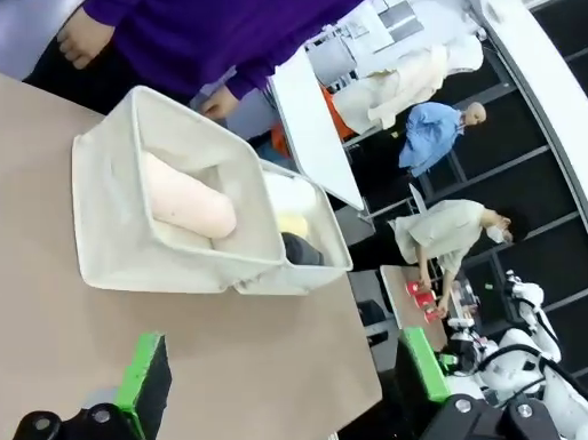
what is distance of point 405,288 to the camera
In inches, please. 89.2 inches.
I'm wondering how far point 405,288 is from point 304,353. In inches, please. 61.3 inches.
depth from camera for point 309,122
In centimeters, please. 159.2 centimeters.
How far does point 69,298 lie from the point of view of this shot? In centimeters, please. 42.6 centimeters.
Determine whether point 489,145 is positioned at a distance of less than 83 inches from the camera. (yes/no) No.
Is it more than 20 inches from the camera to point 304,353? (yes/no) Yes.
